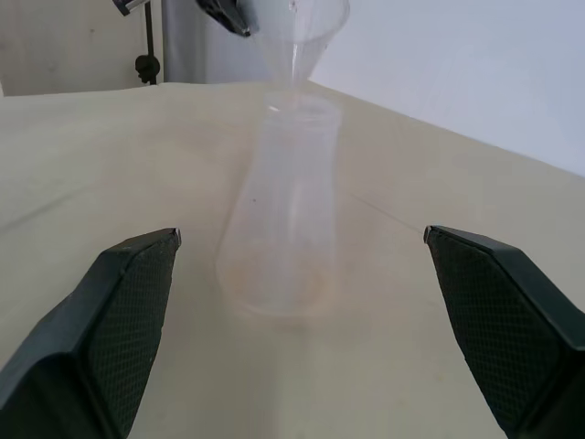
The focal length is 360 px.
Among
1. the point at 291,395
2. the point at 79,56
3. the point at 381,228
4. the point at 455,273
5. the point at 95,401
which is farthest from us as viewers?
the point at 79,56

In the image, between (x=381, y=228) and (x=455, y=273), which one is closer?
(x=455, y=273)

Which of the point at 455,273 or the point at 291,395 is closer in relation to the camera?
the point at 455,273

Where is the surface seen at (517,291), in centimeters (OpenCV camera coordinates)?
(4.2, 1.3, 6.5)

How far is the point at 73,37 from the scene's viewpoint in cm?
83.1

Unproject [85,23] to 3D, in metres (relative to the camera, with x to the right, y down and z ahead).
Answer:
(-0.468, -0.451, 0.833)

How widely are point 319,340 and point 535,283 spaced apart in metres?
0.154

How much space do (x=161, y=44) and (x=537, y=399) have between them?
3.604 feet

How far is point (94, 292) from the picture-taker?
0.063 meters

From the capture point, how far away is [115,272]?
0.221ft

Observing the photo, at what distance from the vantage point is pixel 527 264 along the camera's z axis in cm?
7.0

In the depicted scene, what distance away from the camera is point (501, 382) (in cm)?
6.9

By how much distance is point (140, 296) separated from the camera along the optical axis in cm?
7.3

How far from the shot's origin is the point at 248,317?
0.701 ft

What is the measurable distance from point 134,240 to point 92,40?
97.5 centimetres

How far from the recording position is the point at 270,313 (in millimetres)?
219

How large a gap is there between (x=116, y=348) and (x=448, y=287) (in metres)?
0.076

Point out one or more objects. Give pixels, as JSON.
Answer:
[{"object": "clear conical bottle", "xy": [279, 215]}]
